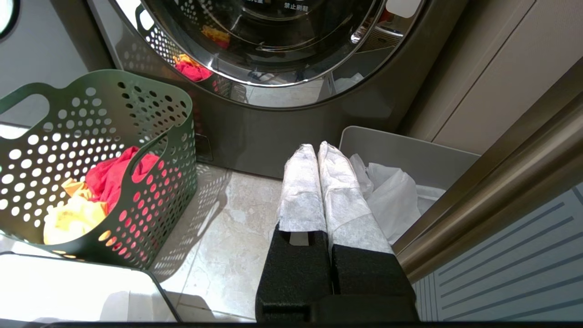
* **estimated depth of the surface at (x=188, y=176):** 71 cm
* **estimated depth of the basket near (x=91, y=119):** 69 cm
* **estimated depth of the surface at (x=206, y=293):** 69 cm
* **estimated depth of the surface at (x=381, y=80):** 57 cm
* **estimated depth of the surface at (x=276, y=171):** 85 cm
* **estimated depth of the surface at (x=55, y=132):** 62 cm
